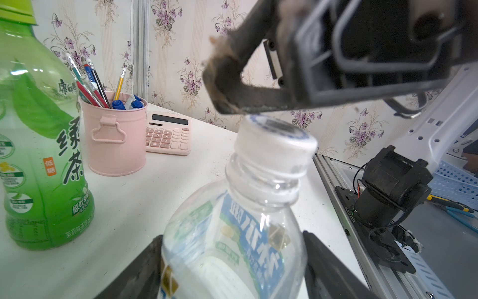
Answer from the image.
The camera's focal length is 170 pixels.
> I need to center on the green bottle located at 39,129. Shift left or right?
My answer: left.
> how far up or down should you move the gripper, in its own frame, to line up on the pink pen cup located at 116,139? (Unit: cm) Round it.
Shift 2cm down.
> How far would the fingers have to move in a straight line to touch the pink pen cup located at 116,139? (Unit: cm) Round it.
Around 26cm, I'd say.
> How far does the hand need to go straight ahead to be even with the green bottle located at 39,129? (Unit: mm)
63mm or so.
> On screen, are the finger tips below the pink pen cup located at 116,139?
Yes.
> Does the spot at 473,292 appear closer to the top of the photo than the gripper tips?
No.
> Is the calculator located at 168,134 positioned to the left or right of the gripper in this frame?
Left, as far as I can tell.
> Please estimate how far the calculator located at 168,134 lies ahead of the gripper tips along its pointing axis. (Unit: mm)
334mm in the pointing direction.
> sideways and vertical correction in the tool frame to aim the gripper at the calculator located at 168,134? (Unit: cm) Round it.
Go 17cm left and 8cm down.
